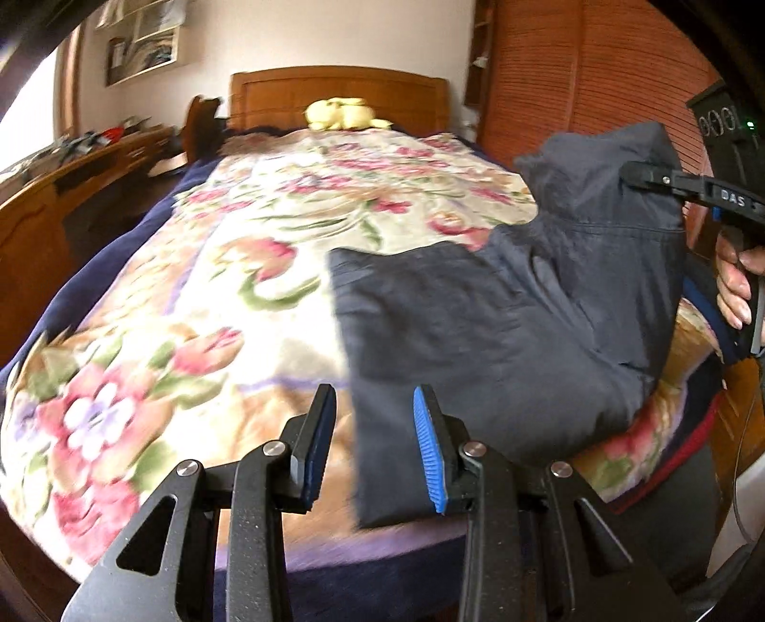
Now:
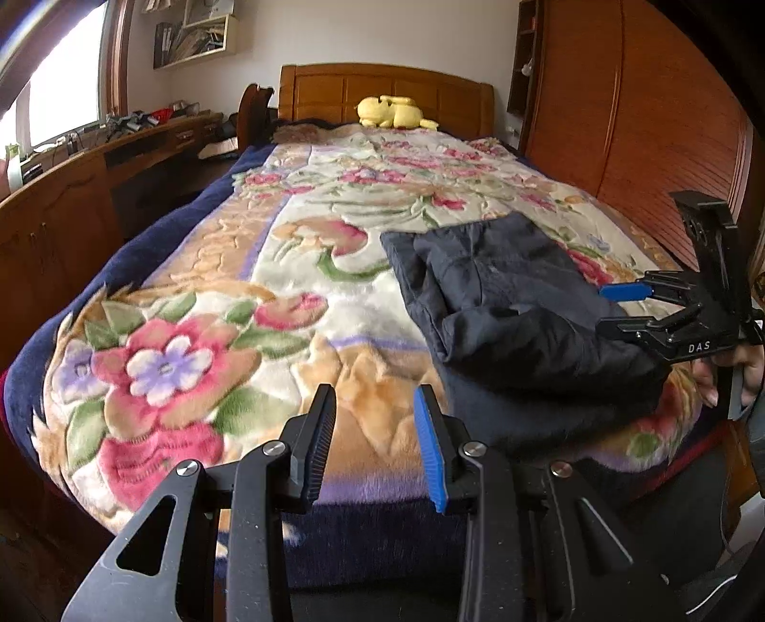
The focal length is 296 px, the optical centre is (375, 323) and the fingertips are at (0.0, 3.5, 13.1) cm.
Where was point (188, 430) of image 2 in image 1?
[113, 487]
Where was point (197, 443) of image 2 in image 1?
[120, 500]
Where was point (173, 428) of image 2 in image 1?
[101, 484]
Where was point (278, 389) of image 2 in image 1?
[187, 444]
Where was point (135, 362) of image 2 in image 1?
[71, 413]
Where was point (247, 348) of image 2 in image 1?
[163, 396]
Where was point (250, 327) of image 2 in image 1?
[169, 372]
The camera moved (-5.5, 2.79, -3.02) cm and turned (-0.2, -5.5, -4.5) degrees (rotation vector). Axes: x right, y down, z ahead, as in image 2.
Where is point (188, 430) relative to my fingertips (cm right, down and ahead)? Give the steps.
Match in image 1: (113, 487)
Lens distortion: too large to triangulate
Depth ≈ 18.2 cm
Right of the camera ≈ -14.2 cm
Down from the camera ≈ 8.2 cm
From the fingertips = (right, down, depth) - fingertips = (-14.2, 8.2, 18.2) - (0.0, 3.5, 13.1) = (-14.2, 4.7, 5.1) cm
Between the fingers? no
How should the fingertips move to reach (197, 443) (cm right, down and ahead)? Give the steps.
Match in image 1: (120, 500)
Lens distortion: too large to triangulate
Depth ≈ 17.4 cm
Right of the camera ≈ -13.0 cm
Down from the camera ≈ 8.8 cm
From the fingertips = (right, down, depth) - fingertips = (-13.0, 8.8, 17.4) - (0.0, 3.5, 13.1) = (-13.0, 5.3, 4.3) cm
Between the fingers? no
